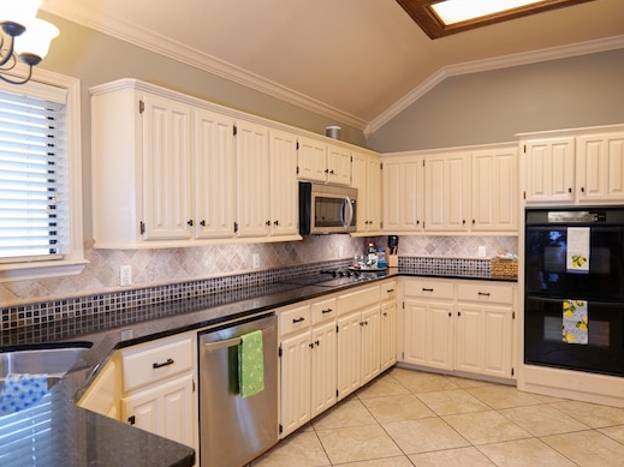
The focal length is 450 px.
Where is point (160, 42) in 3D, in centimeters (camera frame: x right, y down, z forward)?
(-97, -122, 289)

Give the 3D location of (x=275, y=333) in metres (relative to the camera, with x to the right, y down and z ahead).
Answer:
(-0.23, 0.64, 2.88)

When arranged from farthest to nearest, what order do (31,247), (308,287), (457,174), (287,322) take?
(457,174) > (308,287) > (287,322) > (31,247)

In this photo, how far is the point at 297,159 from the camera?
3597 mm

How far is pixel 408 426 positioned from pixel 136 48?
10.4 feet

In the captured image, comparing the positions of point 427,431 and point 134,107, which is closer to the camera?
point 134,107

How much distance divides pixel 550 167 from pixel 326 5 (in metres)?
2.33

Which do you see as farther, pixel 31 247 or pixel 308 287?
pixel 308 287

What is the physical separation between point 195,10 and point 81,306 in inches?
74.7

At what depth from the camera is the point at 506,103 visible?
4.50m

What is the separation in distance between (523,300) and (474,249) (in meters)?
0.90

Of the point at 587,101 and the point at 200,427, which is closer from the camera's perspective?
the point at 200,427

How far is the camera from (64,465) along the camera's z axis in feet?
2.99

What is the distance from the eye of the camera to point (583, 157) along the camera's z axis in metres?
3.69

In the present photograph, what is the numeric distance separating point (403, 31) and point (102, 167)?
8.87 feet

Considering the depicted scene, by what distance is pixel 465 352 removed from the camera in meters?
4.22

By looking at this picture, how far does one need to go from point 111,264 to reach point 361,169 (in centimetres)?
259

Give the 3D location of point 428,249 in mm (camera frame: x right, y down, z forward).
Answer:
(1312, 176, 4949)

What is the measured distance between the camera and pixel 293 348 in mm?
3050

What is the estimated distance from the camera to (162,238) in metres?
2.59

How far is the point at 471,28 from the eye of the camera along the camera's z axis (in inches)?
150

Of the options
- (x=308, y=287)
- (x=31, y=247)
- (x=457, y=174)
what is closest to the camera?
(x=31, y=247)

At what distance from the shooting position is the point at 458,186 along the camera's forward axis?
4467 mm
